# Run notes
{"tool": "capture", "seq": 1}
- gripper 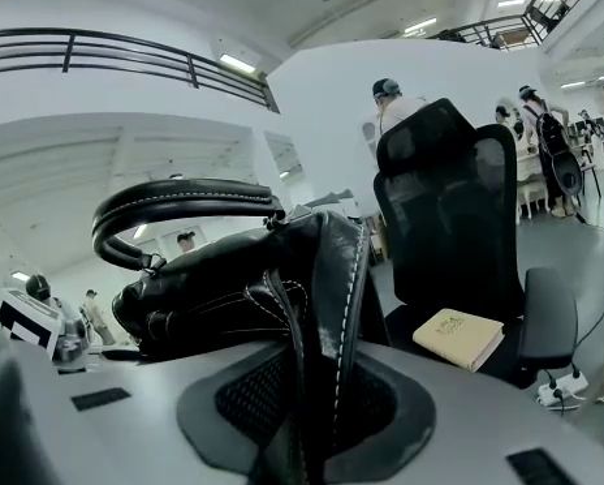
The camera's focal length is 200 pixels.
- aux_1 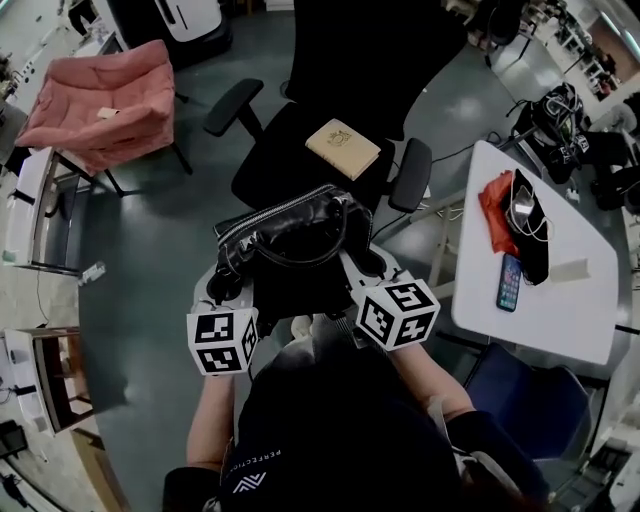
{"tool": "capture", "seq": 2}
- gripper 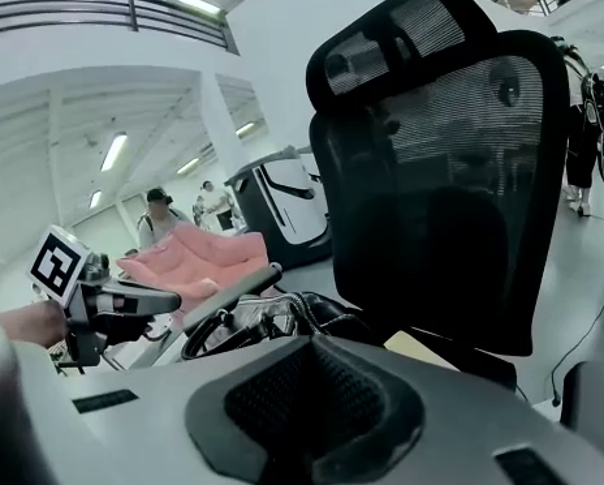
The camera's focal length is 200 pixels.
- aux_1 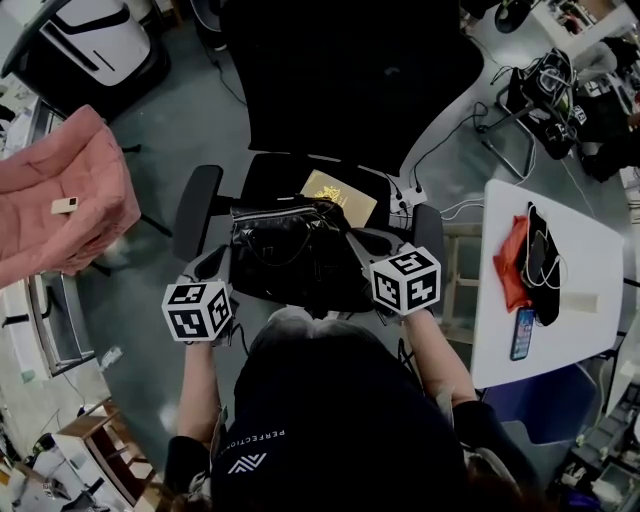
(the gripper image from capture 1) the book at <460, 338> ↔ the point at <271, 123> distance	3.26m.
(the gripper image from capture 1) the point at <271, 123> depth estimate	2.74m.
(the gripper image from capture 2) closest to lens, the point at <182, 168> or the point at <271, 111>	The point at <271, 111>.
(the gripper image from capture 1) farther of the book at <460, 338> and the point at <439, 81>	The point at <439, 81>.
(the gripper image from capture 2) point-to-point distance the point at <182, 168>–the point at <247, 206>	4.68m.
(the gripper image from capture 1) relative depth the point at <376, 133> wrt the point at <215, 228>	-3.57m.
